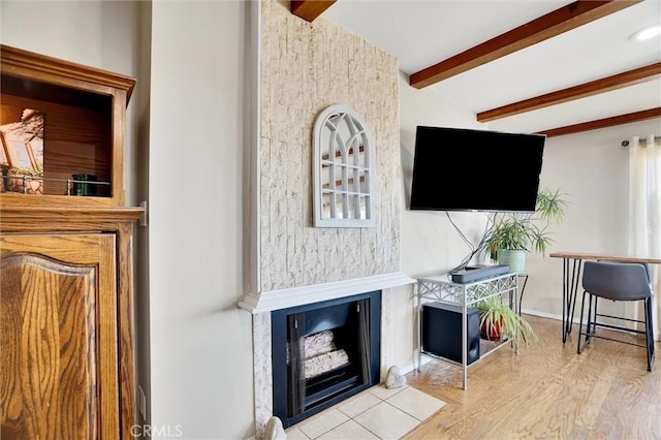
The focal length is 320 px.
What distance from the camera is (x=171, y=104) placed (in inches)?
58.1

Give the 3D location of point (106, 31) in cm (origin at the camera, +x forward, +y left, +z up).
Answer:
(147, 103, 87)

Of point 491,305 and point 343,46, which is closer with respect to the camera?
point 343,46

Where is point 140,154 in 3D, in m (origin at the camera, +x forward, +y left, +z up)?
(1.55, 0.92, 0.32)

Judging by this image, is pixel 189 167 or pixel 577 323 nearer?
pixel 189 167

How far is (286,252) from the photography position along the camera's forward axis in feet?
5.90

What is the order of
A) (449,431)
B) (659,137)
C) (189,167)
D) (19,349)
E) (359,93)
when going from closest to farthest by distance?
(19,349)
(189,167)
(449,431)
(359,93)
(659,137)

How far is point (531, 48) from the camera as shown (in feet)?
7.47

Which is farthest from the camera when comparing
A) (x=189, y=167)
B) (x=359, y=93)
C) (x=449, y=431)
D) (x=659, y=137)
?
(x=659, y=137)

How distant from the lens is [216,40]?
1.63m

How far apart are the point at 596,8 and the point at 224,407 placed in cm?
285

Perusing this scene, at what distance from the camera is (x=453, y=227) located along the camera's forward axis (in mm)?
3129

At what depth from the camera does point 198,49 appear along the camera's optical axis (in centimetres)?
156

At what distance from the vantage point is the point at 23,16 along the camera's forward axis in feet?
4.17

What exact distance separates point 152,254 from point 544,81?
3.21 meters

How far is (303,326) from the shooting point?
197 cm

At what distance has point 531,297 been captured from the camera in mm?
4250

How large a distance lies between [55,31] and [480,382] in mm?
3238

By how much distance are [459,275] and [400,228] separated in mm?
546

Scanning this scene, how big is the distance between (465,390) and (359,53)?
8.23 feet

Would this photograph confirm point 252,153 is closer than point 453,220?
Yes

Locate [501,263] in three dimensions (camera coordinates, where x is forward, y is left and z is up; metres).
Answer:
(3.09, -1.65, -0.42)

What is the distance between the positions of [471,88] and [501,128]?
1.37 meters
